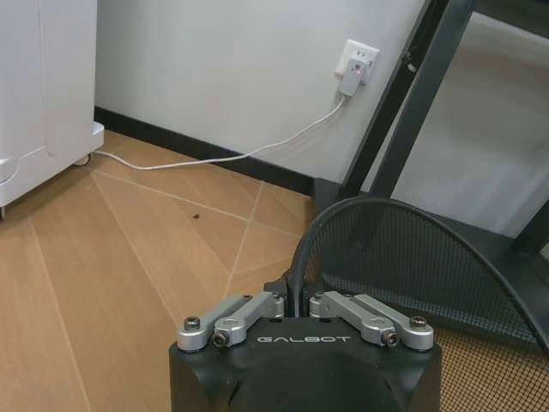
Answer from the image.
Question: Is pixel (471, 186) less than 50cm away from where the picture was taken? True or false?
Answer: false

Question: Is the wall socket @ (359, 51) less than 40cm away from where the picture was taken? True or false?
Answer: false

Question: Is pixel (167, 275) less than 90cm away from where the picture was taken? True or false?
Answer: true

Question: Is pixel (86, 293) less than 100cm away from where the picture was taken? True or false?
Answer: true

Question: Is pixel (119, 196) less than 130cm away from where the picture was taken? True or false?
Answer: true

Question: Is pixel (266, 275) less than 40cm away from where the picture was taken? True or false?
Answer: false

